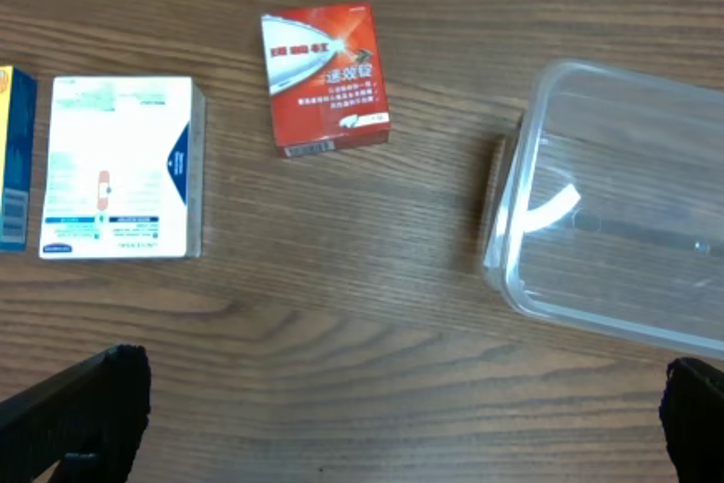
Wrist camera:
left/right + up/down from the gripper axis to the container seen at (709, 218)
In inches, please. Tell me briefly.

Move 8.4 inches right and 4.4 inches down.

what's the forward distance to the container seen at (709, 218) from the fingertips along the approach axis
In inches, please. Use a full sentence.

The approach depth from the fingertips to the container seen at (709, 218) is about 10.0 inches.

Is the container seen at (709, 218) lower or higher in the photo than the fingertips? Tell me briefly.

In the photo, the container seen at (709, 218) appears higher than the fingertips.

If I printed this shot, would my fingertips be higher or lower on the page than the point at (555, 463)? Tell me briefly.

In the shot, the fingertips appear higher than the point at (555, 463).

